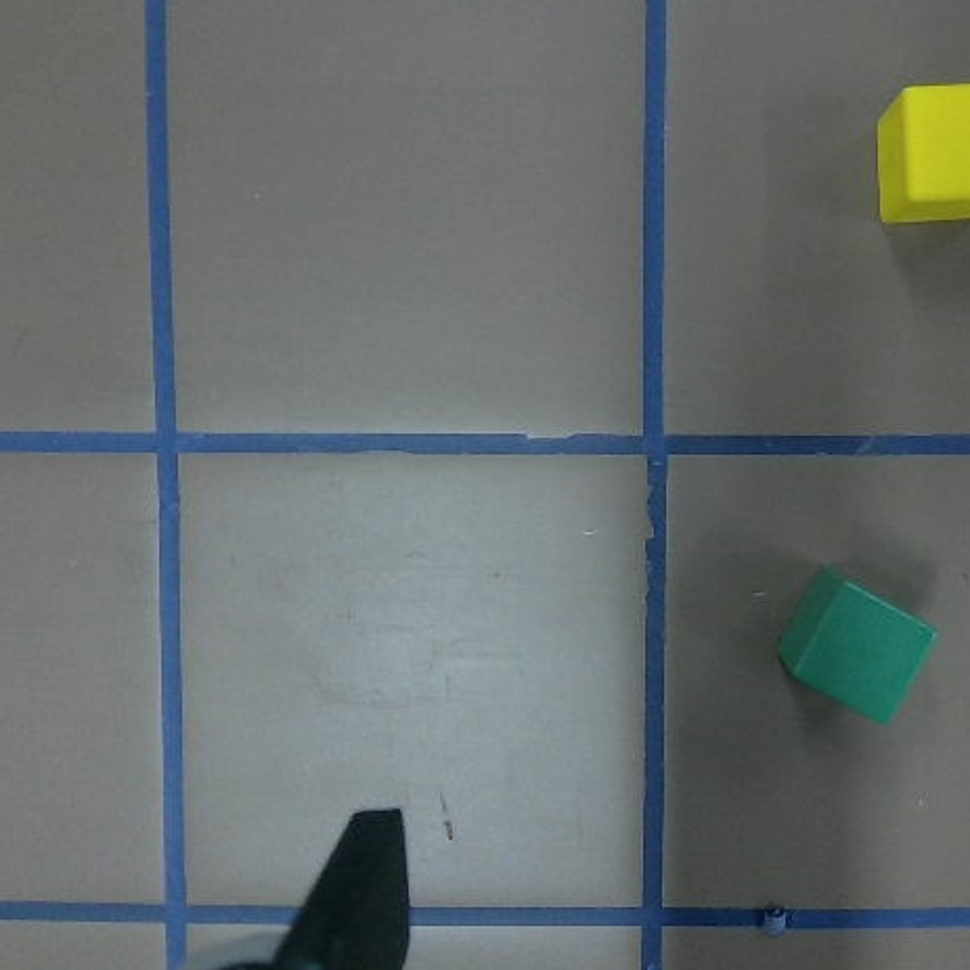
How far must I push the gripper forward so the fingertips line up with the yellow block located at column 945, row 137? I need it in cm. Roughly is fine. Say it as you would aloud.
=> twenty-eight centimetres
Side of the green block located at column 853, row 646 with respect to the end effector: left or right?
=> right
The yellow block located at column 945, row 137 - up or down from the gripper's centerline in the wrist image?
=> up
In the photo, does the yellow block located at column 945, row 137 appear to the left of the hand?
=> no
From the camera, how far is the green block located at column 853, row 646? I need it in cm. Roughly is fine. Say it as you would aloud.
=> forty-three centimetres
